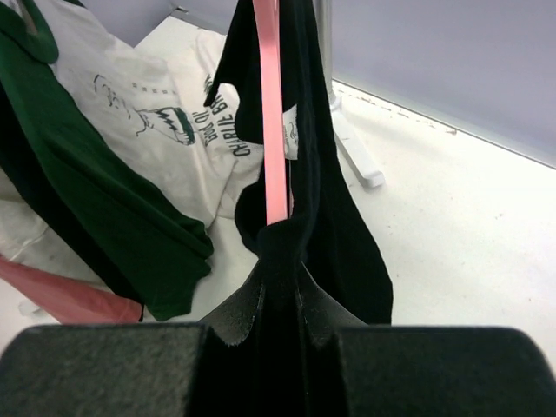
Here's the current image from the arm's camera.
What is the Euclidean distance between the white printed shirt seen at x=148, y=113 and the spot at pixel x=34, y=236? 33.9 cm
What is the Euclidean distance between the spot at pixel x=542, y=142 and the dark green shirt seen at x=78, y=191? 64.9 cm
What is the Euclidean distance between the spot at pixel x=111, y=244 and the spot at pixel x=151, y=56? 46.6 cm
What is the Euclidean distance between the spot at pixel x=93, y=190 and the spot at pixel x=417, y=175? 45.4 cm
